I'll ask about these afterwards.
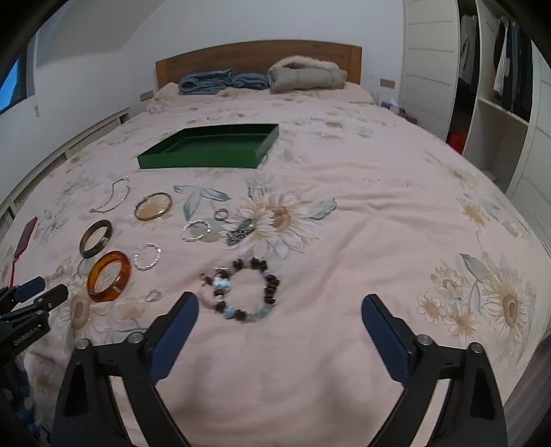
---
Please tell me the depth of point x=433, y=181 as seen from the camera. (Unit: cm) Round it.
34
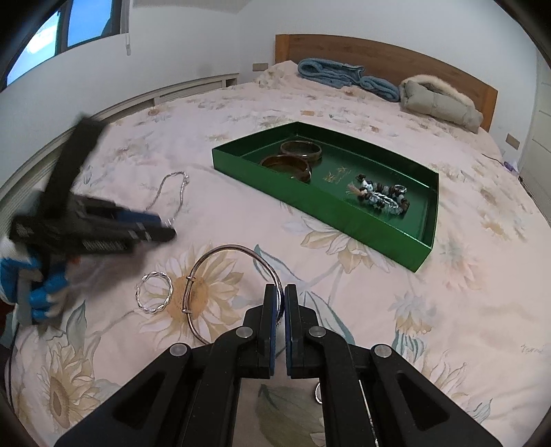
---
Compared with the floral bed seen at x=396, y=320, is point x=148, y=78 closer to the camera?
No
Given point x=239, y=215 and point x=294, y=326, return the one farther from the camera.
point x=239, y=215
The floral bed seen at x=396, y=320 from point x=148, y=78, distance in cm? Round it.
171
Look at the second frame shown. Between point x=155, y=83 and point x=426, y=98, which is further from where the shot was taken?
point x=155, y=83
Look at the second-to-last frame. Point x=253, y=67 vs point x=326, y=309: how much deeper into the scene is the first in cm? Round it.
119
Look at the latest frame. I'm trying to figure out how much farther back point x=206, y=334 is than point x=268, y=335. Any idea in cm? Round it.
6
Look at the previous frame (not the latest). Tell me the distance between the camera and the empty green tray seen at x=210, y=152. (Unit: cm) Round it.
36
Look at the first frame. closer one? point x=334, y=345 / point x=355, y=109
point x=334, y=345
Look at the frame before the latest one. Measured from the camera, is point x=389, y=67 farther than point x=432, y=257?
Yes
